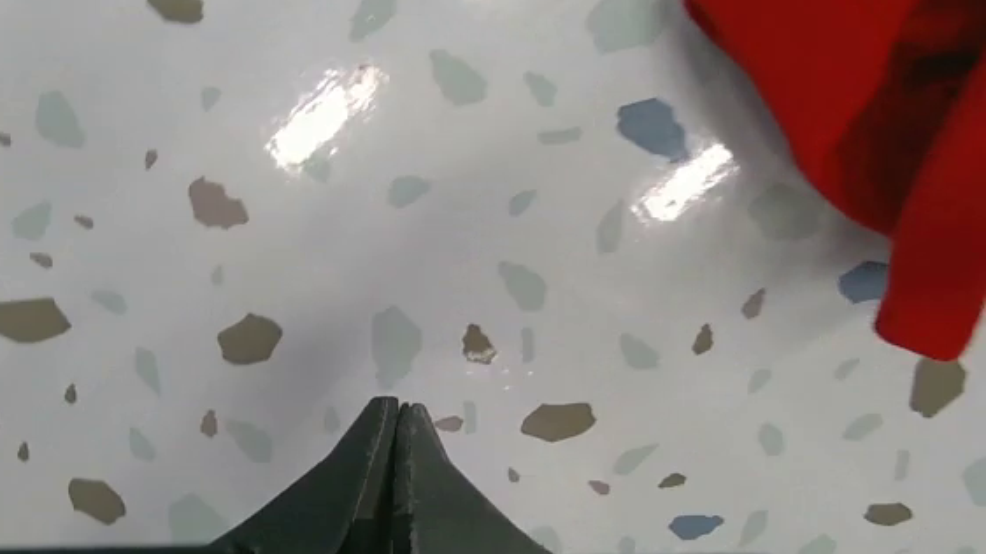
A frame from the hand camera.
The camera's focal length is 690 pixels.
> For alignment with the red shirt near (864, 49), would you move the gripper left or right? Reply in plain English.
The lateral correction needed for the red shirt near (864, 49) is to the right.
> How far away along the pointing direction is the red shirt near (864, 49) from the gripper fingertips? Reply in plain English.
Measured along the approach axis, the fingertips are short of the red shirt near (864, 49) by 7.2 cm.
